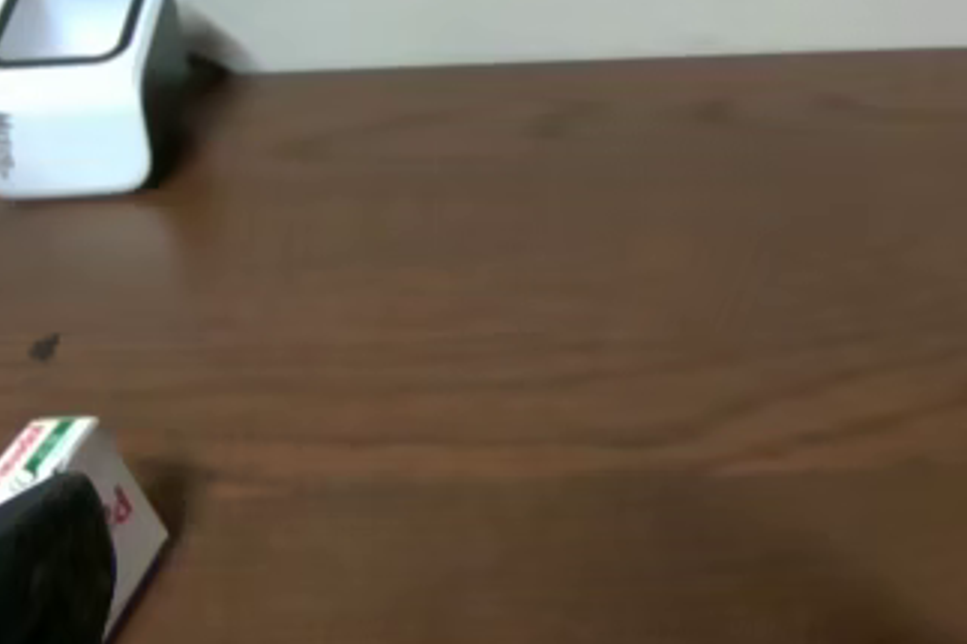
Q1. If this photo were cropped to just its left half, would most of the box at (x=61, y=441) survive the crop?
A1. Yes.

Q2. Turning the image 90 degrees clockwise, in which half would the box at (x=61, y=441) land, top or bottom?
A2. Top.

